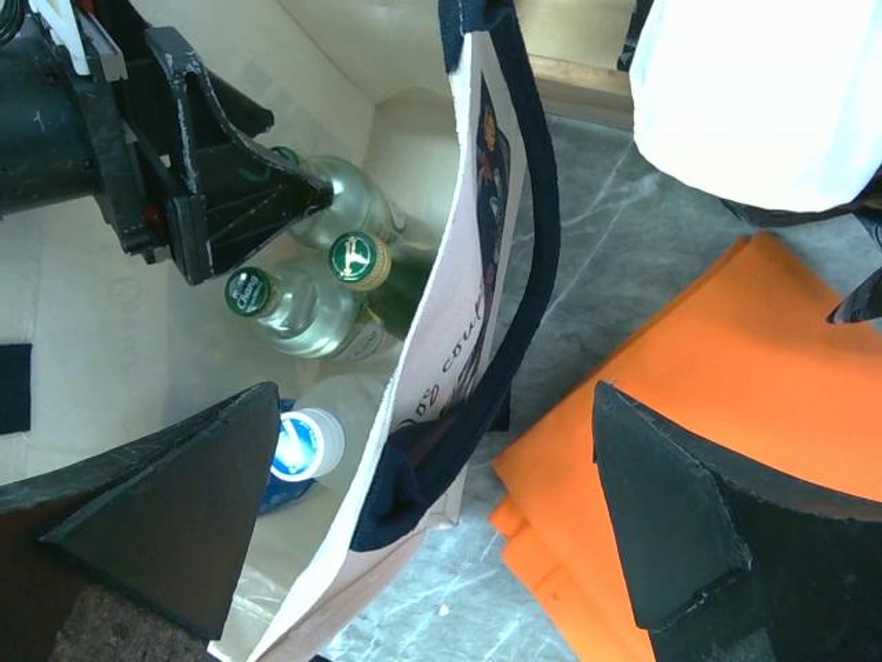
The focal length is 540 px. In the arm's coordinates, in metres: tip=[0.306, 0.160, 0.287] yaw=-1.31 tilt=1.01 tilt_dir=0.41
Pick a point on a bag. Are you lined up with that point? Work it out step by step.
Bag: pixel (135, 348)
Spot straight below the gripper: (497, 393)
Offset right in the image ≈ -0.188 m
Offset up in the image ≈ 0.022 m
Image right, in the arm's axes = (cos(yaw), sin(yaw)) = (cos(-1.31), sin(-1.31)) = (0.258, -0.966)
Image up, in the arm's axes = (-sin(yaw), cos(yaw)) = (0.966, 0.258)
Move = offset right · image right + offset up · image up = -0.188 · (0.258, -0.966) + 0.022 · (0.966, 0.258) = (-0.027, 0.187) m
Goal = tip + move = (0.306, 0.160) + (-0.027, 0.187) = (0.279, 0.347) m
Length of the move = √((-0.027)² + 0.187²) = 0.189 m
Lined up (within 0.02 m)? 0.189 ≥ 0.02, so no
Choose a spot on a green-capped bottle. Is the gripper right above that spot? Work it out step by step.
Green-capped bottle: pixel (372, 261)
Spot straight below the gripper: (497, 393)
Offset right in the image ≈ -0.054 m
Offset up in the image ≈ 0.061 m
Image right, in the arm's axes = (cos(yaw), sin(yaw)) = (cos(-1.31), sin(-1.31)) = (0.258, -0.966)
Image up, in the arm's axes = (-sin(yaw), cos(yaw)) = (0.966, 0.258)
Move = offset right · image right + offset up · image up = -0.054 · (0.258, -0.966) + 0.061 · (0.966, 0.258) = (0.045, 0.068) m
Goal = tip + move = (0.306, 0.160) + (0.045, 0.068) = (0.351, 0.228) m
Length of the move = √(0.045² + 0.068²) = 0.082 m
Lined up (within 0.02 m)? 0.082 ≥ 0.02, so no
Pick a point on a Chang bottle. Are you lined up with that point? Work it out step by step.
Chang bottle: pixel (360, 207)
Spot straight below the gripper: (497, 393)
Offset right in the image ≈ -0.093 m
Offset up in the image ≈ 0.114 m
Image right, in the arm's axes = (cos(yaw), sin(yaw)) = (cos(-1.31), sin(-1.31)) = (0.258, -0.966)
Image up, in the arm's axes = (-sin(yaw), cos(yaw)) = (0.966, 0.258)
Move = offset right · image right + offset up · image up = -0.093 · (0.258, -0.966) + 0.114 · (0.966, 0.258) = (0.086, 0.119) m
Goal = tip + move = (0.306, 0.160) + (0.086, 0.119) = (0.392, 0.279) m
Length of the move = √(0.086² + 0.119²) = 0.147 m
Lined up (within 0.02 m)? 0.147 ≥ 0.02, so no
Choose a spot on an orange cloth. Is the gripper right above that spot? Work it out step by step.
Orange cloth: pixel (742, 362)
Spot straight below the gripper: (497, 393)
Offset right in the image ≈ 0.141 m
Offset up in the image ≈ 0.019 m
Image right, in the arm's axes = (cos(yaw), sin(yaw)) = (cos(-1.31), sin(-1.31)) = (0.258, -0.966)
Image up, in the arm's axes = (-sin(yaw), cos(yaw)) = (0.966, 0.258)
Move = offset right · image right + offset up · image up = 0.141 · (0.258, -0.966) + 0.019 · (0.966, 0.258) = (0.055, -0.131) m
Goal = tip + move = (0.306, 0.160) + (0.055, -0.131) = (0.361, 0.029) m
Length of the move = √(0.055² + (-0.131)²) = 0.142 m
Lined up (within 0.02 m)? 0.142 ≥ 0.02, so no
